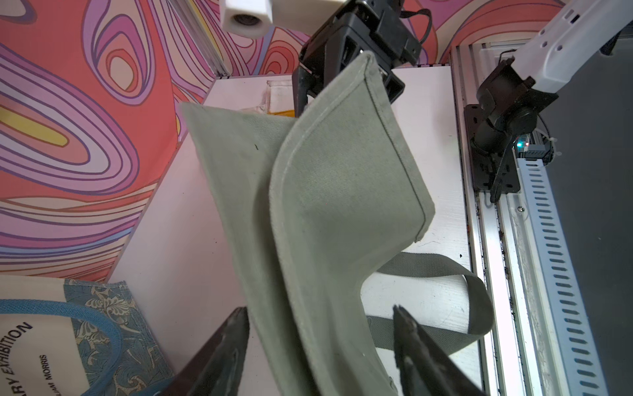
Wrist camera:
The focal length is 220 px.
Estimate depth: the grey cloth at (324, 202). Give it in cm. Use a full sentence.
The camera's distance to the grey cloth at (324, 202) comes out to 15.1 cm.
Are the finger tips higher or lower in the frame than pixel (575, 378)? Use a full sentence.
In the frame, the finger tips appear higher than pixel (575, 378).
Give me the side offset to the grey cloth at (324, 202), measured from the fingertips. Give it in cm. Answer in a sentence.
Compared with the fingertips, the grey cloth at (324, 202) sits off to the side by 0.4 cm right.
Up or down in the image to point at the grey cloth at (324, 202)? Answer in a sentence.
To line up on the grey cloth at (324, 202), the camera view shows the gripper should go up.
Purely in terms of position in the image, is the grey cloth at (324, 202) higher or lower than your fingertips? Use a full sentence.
The grey cloth at (324, 202) is higher in the image.
